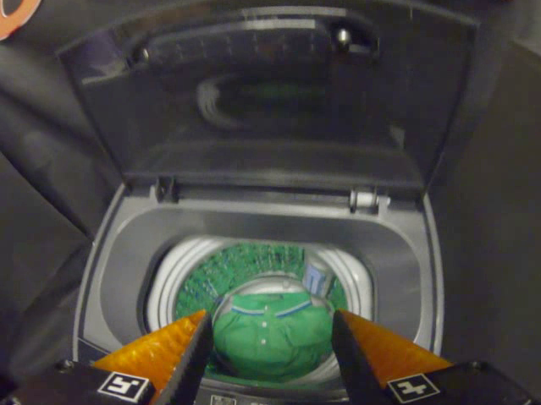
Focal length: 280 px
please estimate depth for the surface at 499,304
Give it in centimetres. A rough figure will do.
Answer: 18
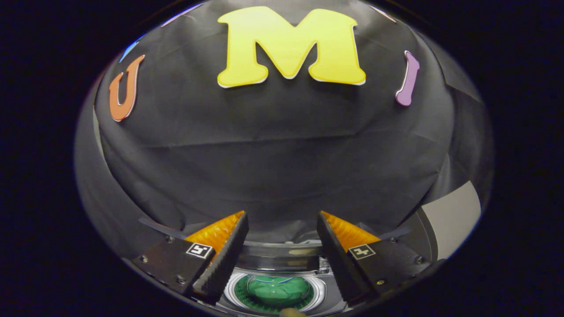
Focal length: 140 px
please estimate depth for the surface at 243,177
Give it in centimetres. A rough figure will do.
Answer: 49
